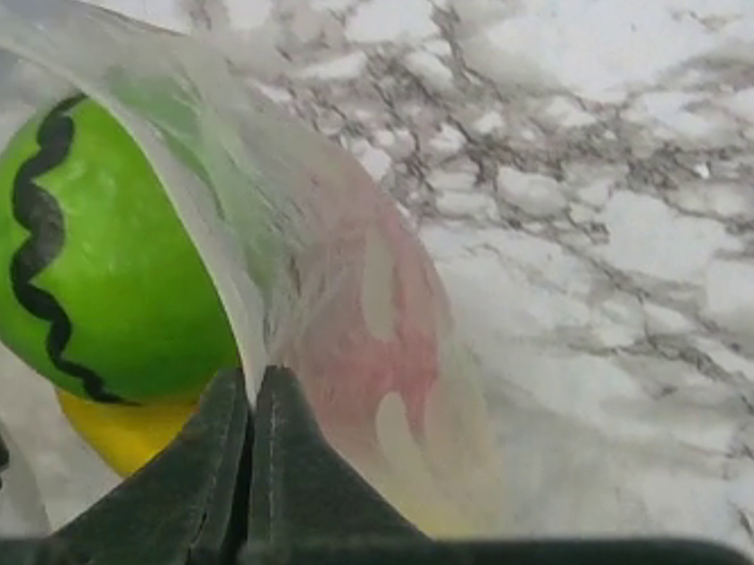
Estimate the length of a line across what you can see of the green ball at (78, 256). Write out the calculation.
Physical size ≈ 6.3 cm
Edge pixels: (14, 138), (154, 397)
Apparent size = √((154 − 14)² + (397 − 138)²) = 294 px
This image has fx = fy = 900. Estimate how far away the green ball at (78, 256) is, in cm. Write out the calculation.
Distance from the camera = focal length × physical size ÷ apparent size = 900 × 6.3 ÷ 294 = 19.3 cm
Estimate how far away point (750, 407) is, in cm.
39.1
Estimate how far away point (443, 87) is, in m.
0.506
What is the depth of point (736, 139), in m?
0.435
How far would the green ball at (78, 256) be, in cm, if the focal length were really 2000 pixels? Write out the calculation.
Distance from the camera = focal length × physical size ÷ apparent size = 2000 × 6.3 ÷ 294 = 42.9 cm
